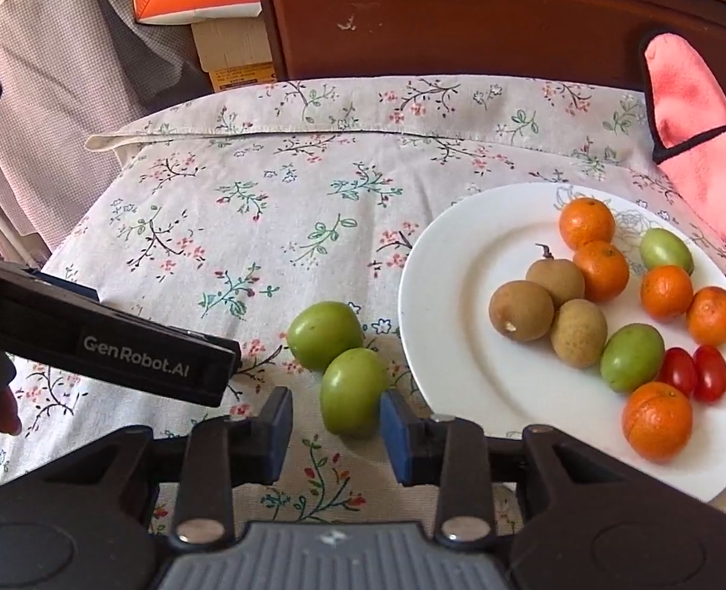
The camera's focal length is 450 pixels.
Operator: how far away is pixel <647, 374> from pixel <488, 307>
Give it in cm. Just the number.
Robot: 8.4
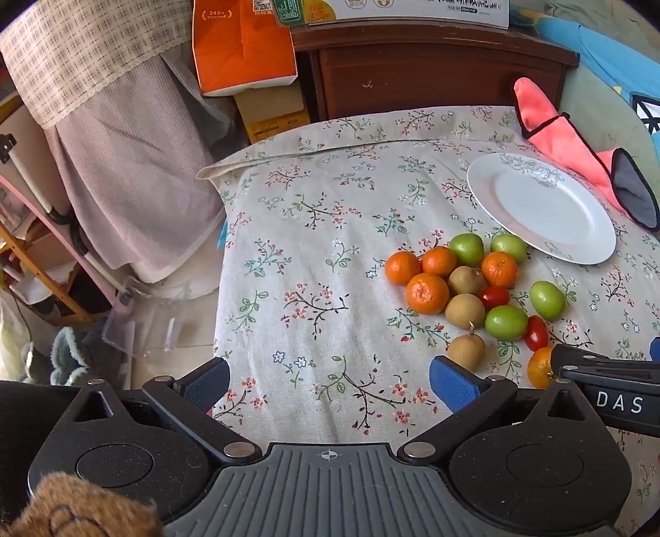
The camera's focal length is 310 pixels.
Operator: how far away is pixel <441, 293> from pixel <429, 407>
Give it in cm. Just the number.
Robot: 8.4
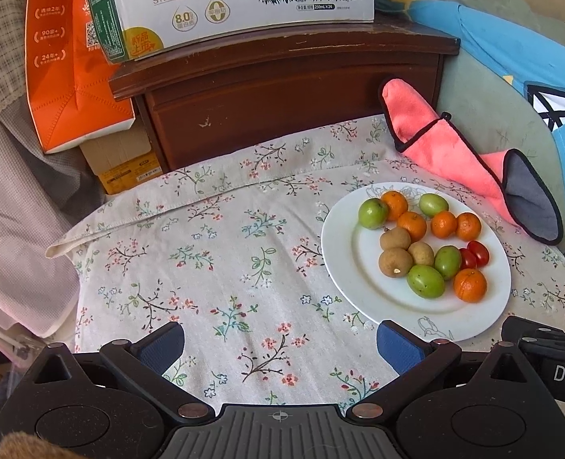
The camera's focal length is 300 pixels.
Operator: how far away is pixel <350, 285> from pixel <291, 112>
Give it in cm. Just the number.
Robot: 24.8
